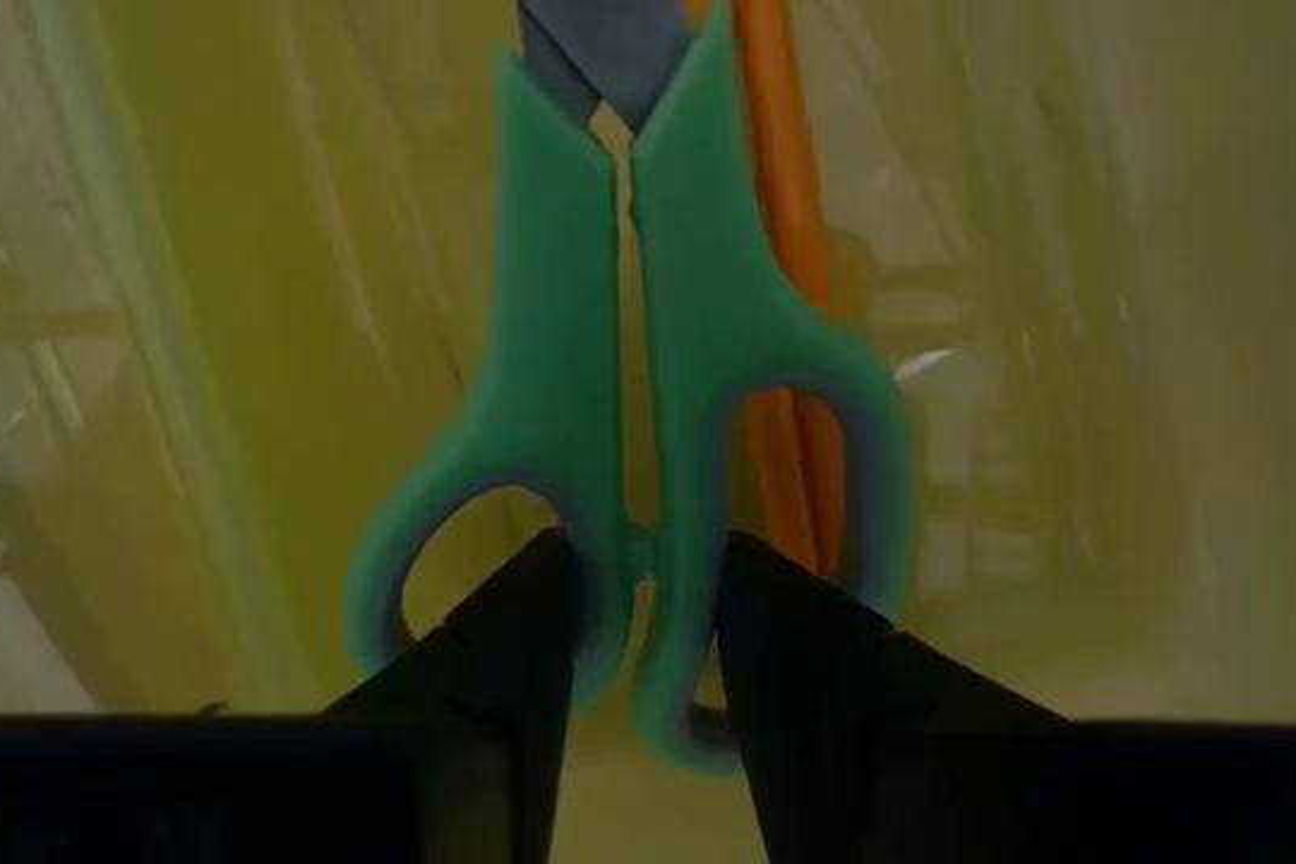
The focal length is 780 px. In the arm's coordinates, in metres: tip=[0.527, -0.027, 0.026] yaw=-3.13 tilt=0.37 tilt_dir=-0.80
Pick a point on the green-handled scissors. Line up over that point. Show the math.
Green-handled scissors: at (740, 339)
Where the gripper would land: (655, 574)
Offset right in the picture ≈ 0.012 m
Offset up in the picture ≈ 0.032 m
Picture right, in the arm's axes = (cos(yaw), sin(yaw)) = (cos(-3.13), sin(-3.13)) = (-1.000, -0.012)
Picture up, in the arm's axes = (-sin(yaw), cos(yaw)) = (0.012, -1.000)
Move = offset right × picture right + offset up × picture up = 0.012 × (-1.000, -0.012) + 0.032 × (0.012, -1.000) = (-0.012, -0.032) m
New position = tip + move = (0.527, -0.027) + (-0.012, -0.032) = (0.515, -0.059) m
Distance to move = √((-0.012)² + (-0.032)²) = 0.034 m
Lined up before moving (within 0.02 m)? 0.034 ≥ 0.02, so no
